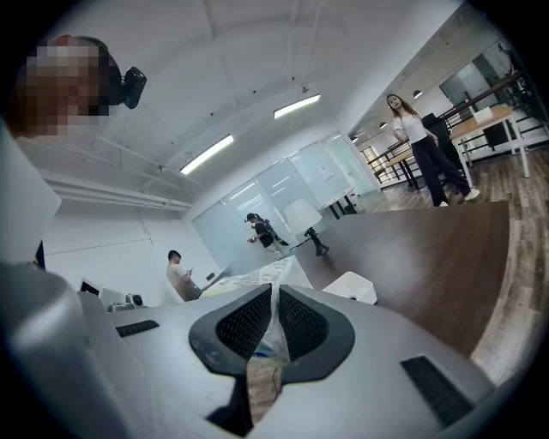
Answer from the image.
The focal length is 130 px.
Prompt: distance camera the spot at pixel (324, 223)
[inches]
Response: 127 inches

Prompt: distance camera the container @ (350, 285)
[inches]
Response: 14 inches

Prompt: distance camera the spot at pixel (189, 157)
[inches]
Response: 92 inches

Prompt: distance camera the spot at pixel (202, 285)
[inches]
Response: 92 inches

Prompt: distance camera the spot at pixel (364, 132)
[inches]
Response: 152 inches

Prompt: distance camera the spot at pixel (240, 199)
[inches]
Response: 123 inches

